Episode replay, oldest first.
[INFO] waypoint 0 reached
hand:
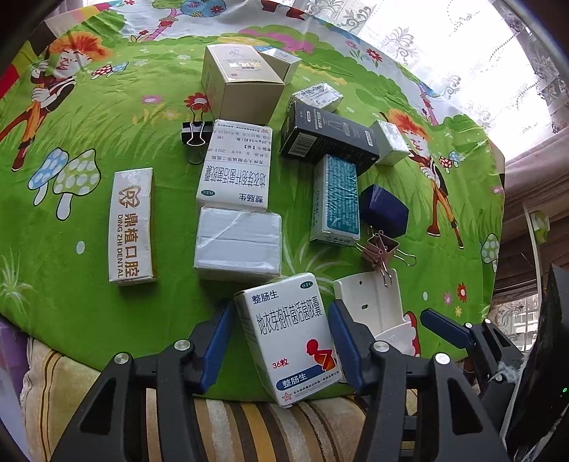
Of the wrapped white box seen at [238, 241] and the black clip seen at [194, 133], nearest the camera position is the wrapped white box.
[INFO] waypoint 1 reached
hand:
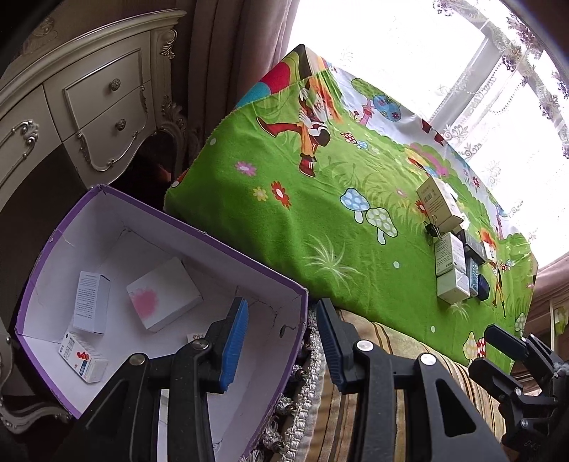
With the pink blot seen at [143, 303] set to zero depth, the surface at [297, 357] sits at -5 centimeters.
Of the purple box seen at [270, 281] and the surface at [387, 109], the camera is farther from the surface at [387, 109].
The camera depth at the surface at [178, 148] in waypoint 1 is 62 centimeters.
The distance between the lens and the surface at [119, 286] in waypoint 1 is 26 centimeters.
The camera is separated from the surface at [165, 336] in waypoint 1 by 25 centimeters.
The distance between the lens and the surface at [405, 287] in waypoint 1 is 25 centimeters.
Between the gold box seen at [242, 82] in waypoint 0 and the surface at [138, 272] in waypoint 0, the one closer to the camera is the surface at [138, 272] in waypoint 0.
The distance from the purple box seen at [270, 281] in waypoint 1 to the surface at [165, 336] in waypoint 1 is 17 centimeters.
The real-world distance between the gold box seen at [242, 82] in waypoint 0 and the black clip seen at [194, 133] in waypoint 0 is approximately 5 centimeters.
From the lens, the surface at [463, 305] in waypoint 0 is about 22 centimeters away.
